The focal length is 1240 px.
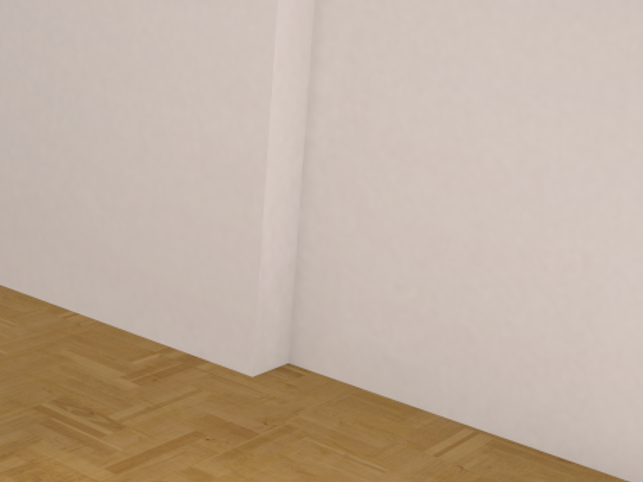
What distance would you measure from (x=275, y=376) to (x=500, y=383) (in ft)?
2.31

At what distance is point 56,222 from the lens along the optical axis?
4.24 m

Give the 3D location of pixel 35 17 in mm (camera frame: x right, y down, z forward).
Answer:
(-981, -767, 4145)

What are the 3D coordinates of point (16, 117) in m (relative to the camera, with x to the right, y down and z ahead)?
(-1.08, -0.43, 4.28)

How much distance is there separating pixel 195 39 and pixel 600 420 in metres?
1.59

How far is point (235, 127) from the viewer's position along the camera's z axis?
370 cm

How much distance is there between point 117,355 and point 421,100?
1252mm

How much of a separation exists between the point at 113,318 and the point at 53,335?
0.22 metres

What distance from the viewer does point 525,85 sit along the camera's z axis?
10.9ft

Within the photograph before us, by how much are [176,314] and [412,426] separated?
868 millimetres

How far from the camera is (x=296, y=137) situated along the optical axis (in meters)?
3.75

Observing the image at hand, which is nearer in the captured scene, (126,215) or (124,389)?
(124,389)

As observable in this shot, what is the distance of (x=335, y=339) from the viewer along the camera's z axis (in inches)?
151

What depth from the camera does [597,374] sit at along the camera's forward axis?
3356 millimetres

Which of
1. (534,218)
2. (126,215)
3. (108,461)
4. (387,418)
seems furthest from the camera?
(126,215)

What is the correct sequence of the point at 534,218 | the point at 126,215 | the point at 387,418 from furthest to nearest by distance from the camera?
the point at 126,215 → the point at 387,418 → the point at 534,218

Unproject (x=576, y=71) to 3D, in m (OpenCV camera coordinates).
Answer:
(0.66, -0.44, 3.24)

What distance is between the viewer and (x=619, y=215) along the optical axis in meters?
3.24

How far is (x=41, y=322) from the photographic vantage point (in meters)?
4.13

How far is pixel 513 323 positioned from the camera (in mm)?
3474

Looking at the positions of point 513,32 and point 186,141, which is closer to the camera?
point 513,32

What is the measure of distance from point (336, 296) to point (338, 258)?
117 millimetres

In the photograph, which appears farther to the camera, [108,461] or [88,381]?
[88,381]
